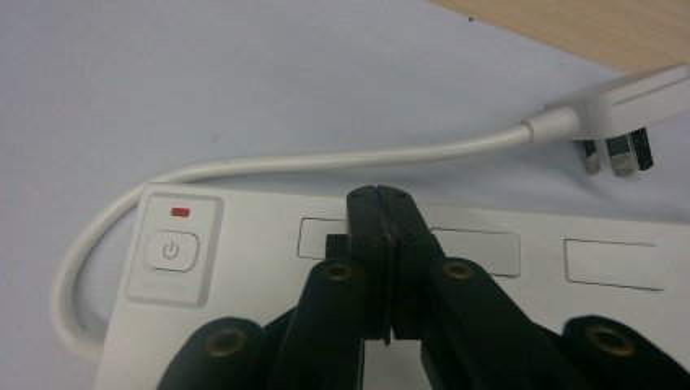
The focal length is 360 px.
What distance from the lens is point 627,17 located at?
0.188 meters

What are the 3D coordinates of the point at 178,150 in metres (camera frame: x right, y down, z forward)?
(-0.076, -0.020, 0.162)

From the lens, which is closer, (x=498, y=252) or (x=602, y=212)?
(x=498, y=252)

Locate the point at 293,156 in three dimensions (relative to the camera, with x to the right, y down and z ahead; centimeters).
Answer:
(-2.1, -1.5, 14.4)

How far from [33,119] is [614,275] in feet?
0.831

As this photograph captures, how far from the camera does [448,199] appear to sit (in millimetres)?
148

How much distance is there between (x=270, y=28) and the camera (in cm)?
17.7

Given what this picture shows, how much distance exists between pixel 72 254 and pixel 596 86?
22.4 cm

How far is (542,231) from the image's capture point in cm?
11.7

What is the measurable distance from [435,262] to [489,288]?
0.012m

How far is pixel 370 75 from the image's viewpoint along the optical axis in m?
0.166

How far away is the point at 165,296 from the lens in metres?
0.119

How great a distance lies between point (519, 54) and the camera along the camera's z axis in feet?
0.536

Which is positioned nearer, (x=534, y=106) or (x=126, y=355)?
(x=126, y=355)

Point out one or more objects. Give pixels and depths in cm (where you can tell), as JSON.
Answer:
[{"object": "loose plug", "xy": [611, 122], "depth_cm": 11.8}, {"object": "white cable", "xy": [326, 161]}, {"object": "power button", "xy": [170, 249], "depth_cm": 12.2}]

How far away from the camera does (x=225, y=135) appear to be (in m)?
0.162

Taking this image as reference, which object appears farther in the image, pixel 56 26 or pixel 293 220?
pixel 56 26

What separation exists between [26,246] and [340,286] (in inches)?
6.41
